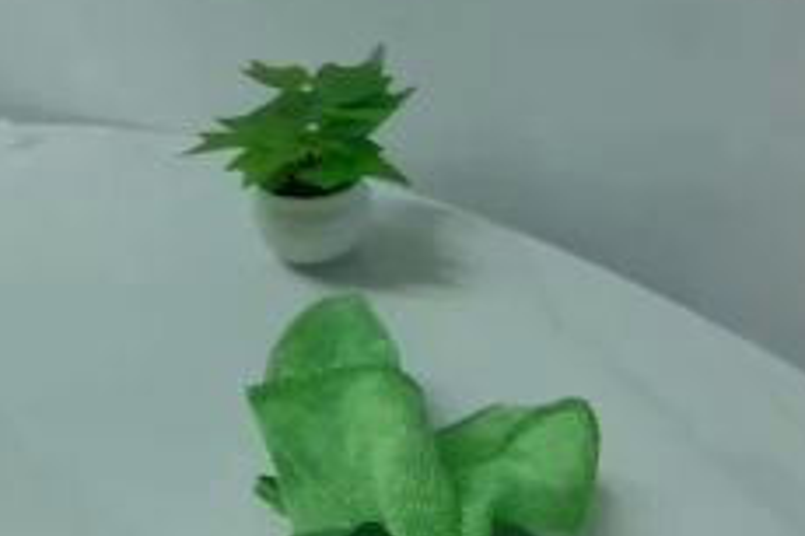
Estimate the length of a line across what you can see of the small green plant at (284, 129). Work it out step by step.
Actual size: about 9.0 cm
Endpoints: (199, 141), (387, 116)
Size in pixels = sqrt((387 - 199)^2 + (141 - 116)^2) = 190 px
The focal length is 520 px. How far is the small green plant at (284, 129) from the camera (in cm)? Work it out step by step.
Depth = focal length * actual size / size in pixels = 520 * 9.0 / 190 = 24.6 cm
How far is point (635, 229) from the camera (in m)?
0.32
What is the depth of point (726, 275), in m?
0.32
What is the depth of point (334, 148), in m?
0.23
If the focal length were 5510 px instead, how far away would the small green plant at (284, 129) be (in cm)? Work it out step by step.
Depth = focal length * actual size / size in pixels = 5510 * 9.0 / 190 = 261.0 cm
